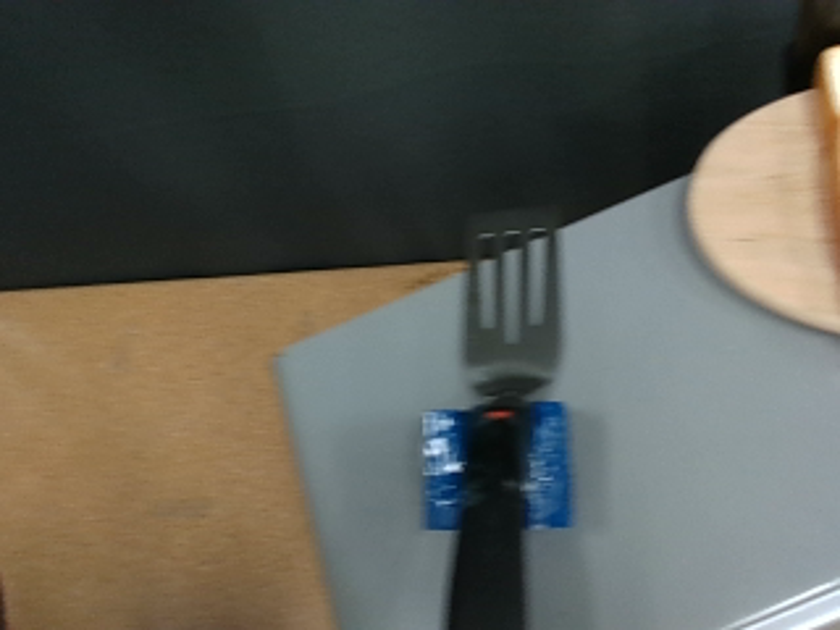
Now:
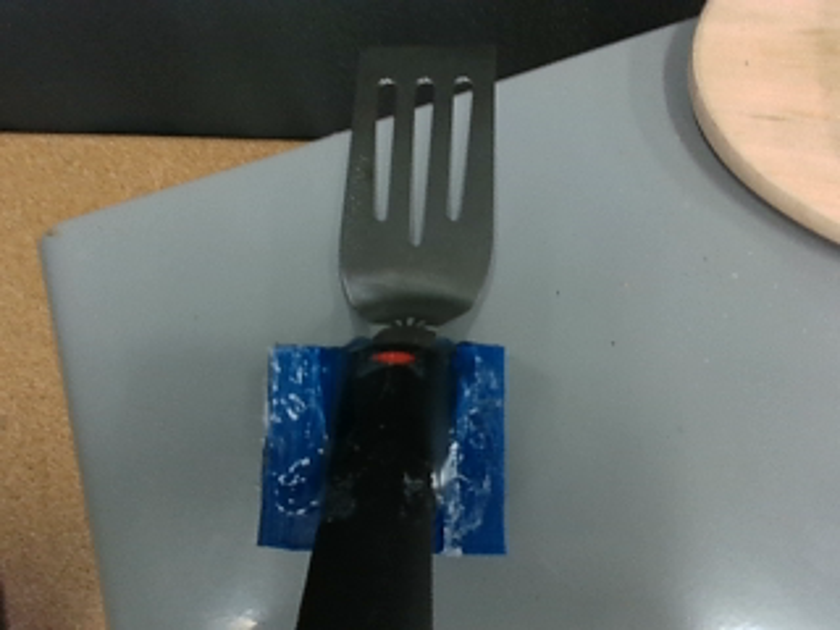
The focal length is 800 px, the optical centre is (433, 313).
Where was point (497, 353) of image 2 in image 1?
[559, 405]
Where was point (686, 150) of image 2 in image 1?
[692, 265]
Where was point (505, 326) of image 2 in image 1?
[574, 393]
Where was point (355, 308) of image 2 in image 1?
[474, 387]
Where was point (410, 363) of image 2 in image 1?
[508, 417]
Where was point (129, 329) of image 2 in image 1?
[332, 411]
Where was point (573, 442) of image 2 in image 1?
[625, 467]
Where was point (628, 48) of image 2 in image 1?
[648, 198]
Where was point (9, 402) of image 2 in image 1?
[216, 486]
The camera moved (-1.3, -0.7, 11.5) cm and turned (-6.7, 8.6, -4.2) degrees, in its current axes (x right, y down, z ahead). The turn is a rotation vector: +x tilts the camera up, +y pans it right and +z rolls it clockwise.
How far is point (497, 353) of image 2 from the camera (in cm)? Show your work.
In image 1: (559, 405)
Lens distortion: small
With the camera's turn undone = (559, 405) rotated by (6.7, -8.6, 4.2) degrees = (434, 315)
Shift in x = 434 − 497 = -63 px
Pixels from centre = 434 − 433 = 1 px
Depth = (focal length × move right − pixels from centre × move ahead) / shift = (800 × (-1.3) − 1 × 11.5) / (-63) = (-1040 − 11.5) / (-63) = -1051.5 / (-63) = 16.7 cm
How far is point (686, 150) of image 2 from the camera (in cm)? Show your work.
In image 1: (692, 265)
Lens distortion: small
With the camera's turn undone = (692, 265) rotated by (6.7, -8.6, 4.2) degrees = (573, 188)
Shift in x = 573 − 686 = -113 px
Pixels from centre = 573 − 433 = 140 px
Depth = (focal length × move right − pixels from centre × move ahead) / shift = (800 × (-1.3) − 140 × 11.5) / (-113) = (-1040 − 1610) / (-113) = -2650 / (-113) = 23.5 cm
